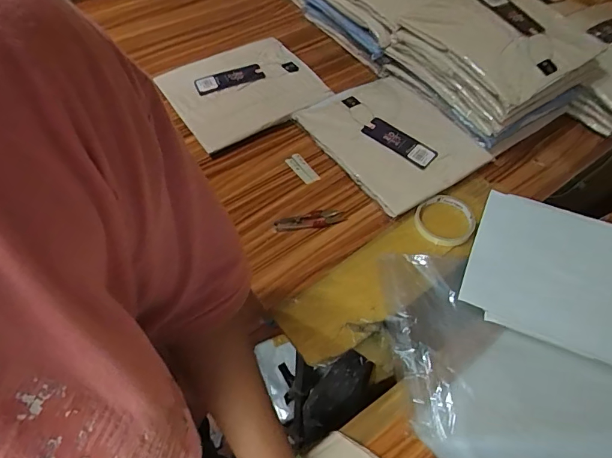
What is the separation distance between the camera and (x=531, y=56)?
2.100ft

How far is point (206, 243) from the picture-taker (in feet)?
1.020

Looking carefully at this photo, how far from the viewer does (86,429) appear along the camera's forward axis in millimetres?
179

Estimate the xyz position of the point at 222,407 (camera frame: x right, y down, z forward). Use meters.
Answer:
(-0.072, 0.154, 0.367)

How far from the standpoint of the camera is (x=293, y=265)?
569 mm

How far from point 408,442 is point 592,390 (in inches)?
8.50

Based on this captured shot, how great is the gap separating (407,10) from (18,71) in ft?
2.440

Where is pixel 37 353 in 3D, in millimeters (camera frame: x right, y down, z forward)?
(-99, 46, 158)

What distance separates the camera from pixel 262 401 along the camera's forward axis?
38.3cm

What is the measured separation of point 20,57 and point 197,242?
0.580 feet

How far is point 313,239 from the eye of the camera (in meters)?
0.596

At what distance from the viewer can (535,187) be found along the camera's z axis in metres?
0.670

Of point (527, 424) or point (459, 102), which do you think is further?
point (459, 102)

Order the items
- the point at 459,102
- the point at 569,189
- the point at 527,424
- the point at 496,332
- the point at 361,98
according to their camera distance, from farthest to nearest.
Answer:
the point at 569,189 > the point at 361,98 > the point at 459,102 > the point at 496,332 > the point at 527,424

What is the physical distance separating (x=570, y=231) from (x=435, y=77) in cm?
32.2

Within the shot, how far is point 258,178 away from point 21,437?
1.749 ft

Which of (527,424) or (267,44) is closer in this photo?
(527,424)

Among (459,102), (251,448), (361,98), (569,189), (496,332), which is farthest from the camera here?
(569,189)

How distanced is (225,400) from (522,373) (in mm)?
334

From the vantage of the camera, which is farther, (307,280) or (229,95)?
(229,95)

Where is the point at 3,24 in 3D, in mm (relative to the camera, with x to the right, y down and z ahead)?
(-90, -61, 127)

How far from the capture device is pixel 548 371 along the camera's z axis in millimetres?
484

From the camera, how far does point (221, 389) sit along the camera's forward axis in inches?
14.49
